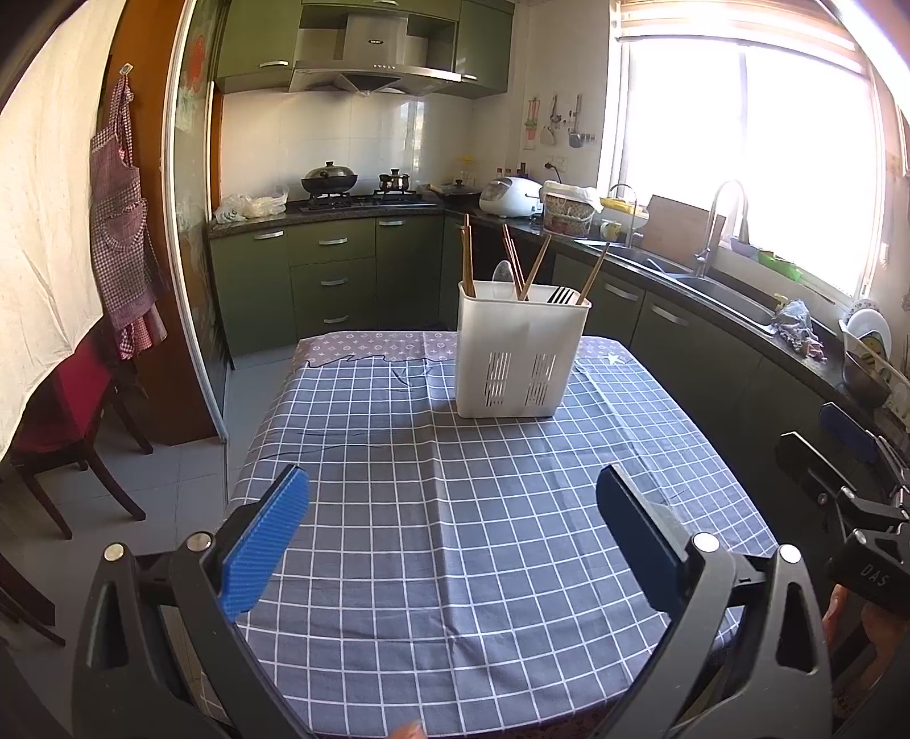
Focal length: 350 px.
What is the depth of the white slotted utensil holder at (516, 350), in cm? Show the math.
Actual span ≈ 13.7 cm
Edges: (457, 348), (575, 353)
Span in the image = √((575 − 457)² + (353 − 348)²) = 118 px
Distance = focal length × actual span / span in the image = 350 × 13.7 / 118 = 40.6 cm
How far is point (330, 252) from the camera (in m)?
1.65
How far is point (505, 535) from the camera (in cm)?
29.3
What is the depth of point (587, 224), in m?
1.26
